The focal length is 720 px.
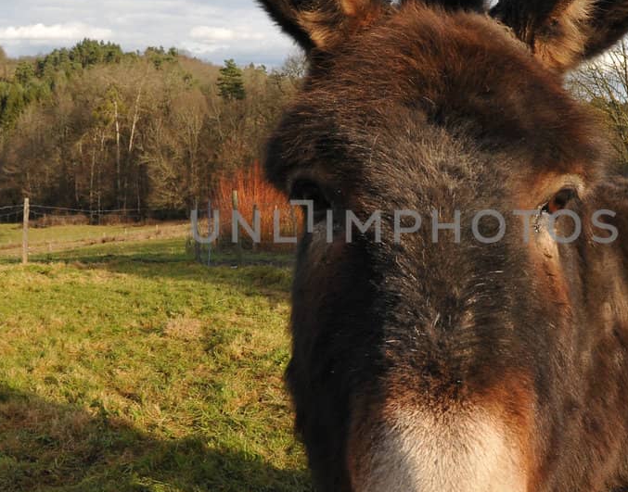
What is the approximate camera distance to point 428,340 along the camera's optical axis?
6.39 ft

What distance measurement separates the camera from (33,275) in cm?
1884

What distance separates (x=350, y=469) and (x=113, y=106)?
212 feet

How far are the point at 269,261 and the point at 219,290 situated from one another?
7.11m

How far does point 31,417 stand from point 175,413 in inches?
64.8

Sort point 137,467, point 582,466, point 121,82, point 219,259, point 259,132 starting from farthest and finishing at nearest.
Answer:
point 121,82, point 259,132, point 219,259, point 137,467, point 582,466

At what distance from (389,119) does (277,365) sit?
856 centimetres

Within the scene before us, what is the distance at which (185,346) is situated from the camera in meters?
11.7

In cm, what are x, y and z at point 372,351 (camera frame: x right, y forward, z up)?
(17, 204, -29)

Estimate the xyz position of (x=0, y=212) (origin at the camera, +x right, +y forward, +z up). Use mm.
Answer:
(-26634, 66235, 3023)

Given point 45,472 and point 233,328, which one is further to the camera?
point 233,328

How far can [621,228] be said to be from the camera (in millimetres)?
4076

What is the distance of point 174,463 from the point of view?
746cm

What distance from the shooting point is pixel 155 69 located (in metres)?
81.3

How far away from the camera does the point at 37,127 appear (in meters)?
73.8

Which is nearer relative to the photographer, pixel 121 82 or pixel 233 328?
pixel 233 328

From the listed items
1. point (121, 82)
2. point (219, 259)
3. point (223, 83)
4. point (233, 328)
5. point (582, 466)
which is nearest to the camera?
point (582, 466)

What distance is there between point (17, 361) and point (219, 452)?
15.9 ft

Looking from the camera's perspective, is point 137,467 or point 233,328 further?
point 233,328

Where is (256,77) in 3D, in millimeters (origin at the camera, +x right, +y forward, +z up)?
(-3962, 53020, 12319)

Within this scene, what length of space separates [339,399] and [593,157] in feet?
3.92

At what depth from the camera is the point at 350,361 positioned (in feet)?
7.12

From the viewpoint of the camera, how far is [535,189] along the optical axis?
88.6 inches
